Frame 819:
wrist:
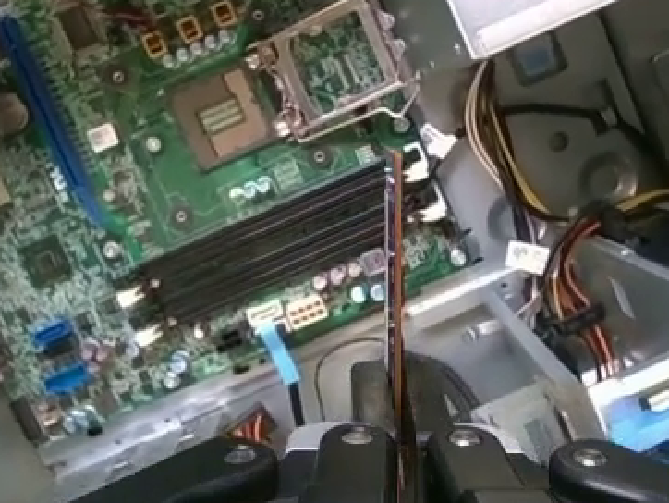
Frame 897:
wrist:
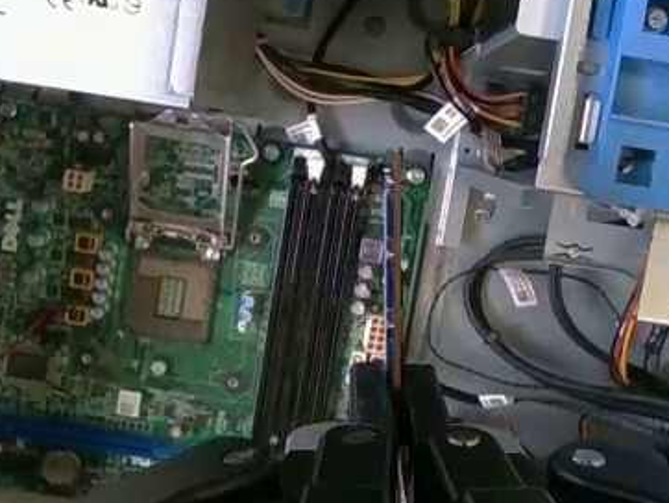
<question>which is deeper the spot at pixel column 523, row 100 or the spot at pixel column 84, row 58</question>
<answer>the spot at pixel column 523, row 100</answer>
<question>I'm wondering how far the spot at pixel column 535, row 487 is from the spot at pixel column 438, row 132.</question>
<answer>25.3 cm</answer>
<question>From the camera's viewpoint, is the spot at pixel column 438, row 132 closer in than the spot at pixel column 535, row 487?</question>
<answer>no</answer>
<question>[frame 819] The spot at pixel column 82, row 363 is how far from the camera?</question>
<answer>37.5 cm</answer>
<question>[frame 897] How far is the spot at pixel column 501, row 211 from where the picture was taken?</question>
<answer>37.8 cm</answer>
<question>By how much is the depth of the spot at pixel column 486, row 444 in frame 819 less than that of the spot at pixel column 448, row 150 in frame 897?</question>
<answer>24.7 cm</answer>
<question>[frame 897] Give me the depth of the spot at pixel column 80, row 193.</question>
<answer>36.3 cm</answer>
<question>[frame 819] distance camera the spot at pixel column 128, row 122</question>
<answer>35.8 cm</answer>
